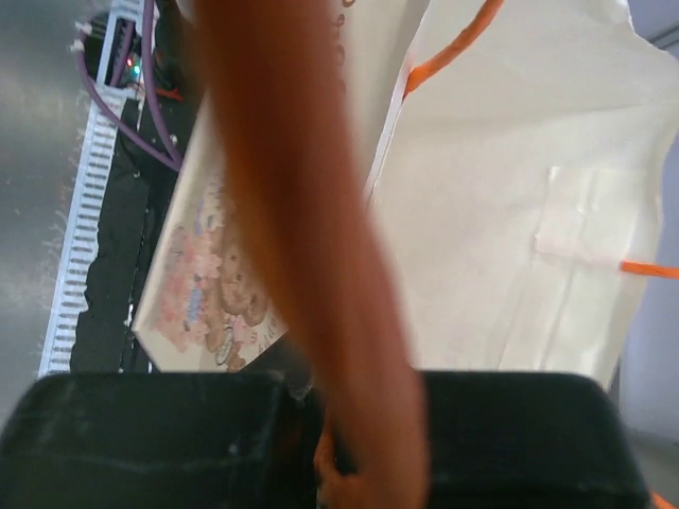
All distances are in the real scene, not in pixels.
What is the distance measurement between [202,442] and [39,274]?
18.38 inches

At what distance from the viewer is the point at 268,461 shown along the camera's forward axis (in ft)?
0.12

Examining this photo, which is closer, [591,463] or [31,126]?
[591,463]

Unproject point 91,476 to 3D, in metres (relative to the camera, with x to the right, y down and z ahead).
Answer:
(-0.018, 0.016, 0.029)

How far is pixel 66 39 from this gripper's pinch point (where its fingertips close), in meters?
0.46

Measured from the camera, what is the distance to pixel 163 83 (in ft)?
1.47

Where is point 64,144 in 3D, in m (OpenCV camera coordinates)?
(-0.281, -0.111, 0.417)

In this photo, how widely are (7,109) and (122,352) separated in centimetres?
26.3

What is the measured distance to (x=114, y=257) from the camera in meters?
0.42

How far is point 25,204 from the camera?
40.1cm

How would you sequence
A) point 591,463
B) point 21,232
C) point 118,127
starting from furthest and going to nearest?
point 118,127, point 21,232, point 591,463

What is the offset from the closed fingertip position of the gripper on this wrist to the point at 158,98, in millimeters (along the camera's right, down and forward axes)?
(-196, -188, 300)

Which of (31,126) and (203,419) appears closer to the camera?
(203,419)

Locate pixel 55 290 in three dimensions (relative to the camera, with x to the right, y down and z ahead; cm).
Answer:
(-28.1, 3.6, 40.5)

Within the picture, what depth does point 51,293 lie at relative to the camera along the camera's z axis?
0.40m

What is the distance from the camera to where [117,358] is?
16.51 inches

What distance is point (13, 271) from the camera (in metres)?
0.39

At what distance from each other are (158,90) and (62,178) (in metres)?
0.14

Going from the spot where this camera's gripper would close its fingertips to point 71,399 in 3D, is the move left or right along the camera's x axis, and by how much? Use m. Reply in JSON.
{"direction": "left", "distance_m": 0.019}

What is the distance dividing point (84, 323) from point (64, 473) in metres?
0.45

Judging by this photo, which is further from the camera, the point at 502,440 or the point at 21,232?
the point at 21,232

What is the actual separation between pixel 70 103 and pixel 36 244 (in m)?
0.15

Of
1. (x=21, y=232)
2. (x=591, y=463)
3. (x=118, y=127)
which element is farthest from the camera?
(x=118, y=127)

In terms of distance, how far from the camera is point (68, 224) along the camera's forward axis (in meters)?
0.41

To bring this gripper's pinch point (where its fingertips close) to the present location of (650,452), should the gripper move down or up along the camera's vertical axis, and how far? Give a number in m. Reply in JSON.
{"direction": "down", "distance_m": 0.282}

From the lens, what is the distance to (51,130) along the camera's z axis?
413mm

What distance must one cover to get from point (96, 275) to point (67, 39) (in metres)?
0.24
